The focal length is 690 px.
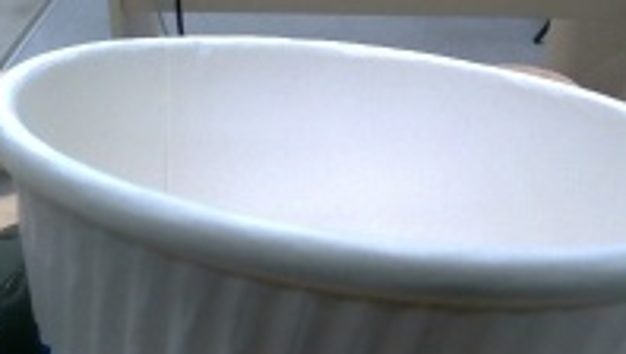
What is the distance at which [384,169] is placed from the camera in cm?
12.5

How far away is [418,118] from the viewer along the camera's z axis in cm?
12.3

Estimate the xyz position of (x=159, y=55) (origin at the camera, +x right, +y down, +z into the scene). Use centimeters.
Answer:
(-2.3, -1.8, 10.2)

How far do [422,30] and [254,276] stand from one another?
93.20 inches

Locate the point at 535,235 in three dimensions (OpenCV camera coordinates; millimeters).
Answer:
(32, 9, 101)

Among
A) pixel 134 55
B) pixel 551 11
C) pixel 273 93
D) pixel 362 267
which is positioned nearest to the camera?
pixel 362 267

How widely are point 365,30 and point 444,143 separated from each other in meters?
2.230

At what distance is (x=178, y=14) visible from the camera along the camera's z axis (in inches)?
54.08

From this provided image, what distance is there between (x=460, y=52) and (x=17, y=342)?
7.258 feet

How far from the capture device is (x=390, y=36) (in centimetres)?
228.0

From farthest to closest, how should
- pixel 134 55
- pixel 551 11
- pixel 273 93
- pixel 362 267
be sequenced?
pixel 551 11 → pixel 273 93 → pixel 134 55 → pixel 362 267

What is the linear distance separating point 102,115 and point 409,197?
0.056 m

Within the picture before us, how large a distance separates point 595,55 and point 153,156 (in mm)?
1873

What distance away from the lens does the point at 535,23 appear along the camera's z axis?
2.447 m

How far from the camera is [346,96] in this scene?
124 millimetres

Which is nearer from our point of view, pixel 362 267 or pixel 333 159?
pixel 362 267

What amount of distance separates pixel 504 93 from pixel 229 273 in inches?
3.03

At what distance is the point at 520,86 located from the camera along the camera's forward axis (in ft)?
0.364

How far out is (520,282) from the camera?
4.8cm

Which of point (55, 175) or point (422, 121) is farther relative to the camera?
point (422, 121)

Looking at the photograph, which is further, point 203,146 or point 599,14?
point 599,14

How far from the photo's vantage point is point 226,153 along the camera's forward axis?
0.380 feet

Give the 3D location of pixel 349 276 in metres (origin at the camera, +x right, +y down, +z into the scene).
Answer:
(0.002, 0.007, 0.047)
